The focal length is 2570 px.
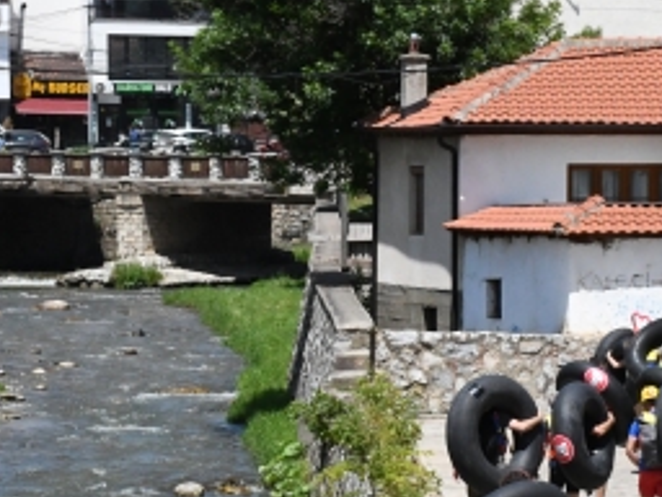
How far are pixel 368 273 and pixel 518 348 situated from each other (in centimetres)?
2008

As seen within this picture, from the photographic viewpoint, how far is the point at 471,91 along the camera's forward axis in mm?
45759

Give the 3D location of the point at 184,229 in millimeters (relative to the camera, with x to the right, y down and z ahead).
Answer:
(-4472, -587, 79667)

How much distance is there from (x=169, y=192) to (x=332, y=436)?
51442 mm

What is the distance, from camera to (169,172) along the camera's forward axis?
76.4m

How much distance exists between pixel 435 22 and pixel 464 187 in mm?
10598

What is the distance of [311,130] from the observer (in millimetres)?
54805

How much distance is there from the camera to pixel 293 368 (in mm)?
44500

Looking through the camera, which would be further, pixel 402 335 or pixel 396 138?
pixel 396 138

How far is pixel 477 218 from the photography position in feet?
138

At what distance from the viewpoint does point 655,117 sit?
42.6 meters

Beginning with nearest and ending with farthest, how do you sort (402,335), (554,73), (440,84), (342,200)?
(402,335) → (554,73) → (440,84) → (342,200)

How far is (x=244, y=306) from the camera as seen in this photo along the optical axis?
6203cm

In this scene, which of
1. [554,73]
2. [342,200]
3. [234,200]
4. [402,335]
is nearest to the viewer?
[402,335]

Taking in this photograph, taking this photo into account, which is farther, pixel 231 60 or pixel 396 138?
pixel 231 60

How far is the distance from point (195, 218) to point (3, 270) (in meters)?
6.04

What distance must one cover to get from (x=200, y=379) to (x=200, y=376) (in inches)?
17.5

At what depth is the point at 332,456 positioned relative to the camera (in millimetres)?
27243

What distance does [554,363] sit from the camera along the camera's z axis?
37.9m

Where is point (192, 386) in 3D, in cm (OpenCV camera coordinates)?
(-256, 257, 4793)

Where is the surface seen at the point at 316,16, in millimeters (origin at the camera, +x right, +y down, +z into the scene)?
(-287, -4856, 54391)

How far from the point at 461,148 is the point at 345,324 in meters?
10.6

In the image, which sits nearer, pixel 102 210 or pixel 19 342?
pixel 19 342
